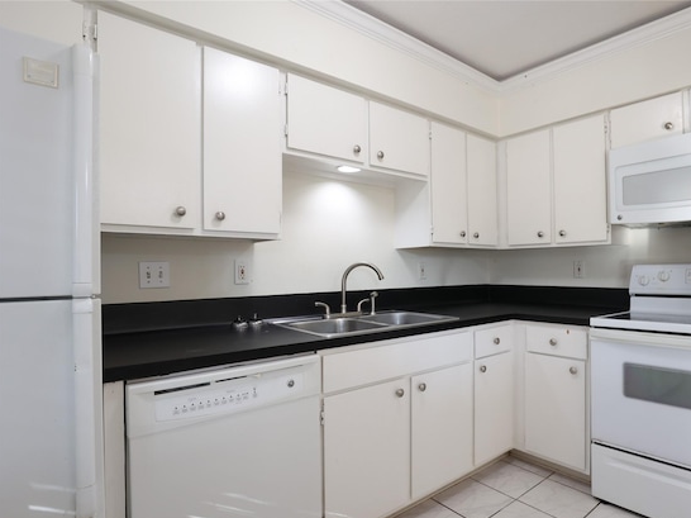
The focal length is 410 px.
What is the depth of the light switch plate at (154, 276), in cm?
172.7
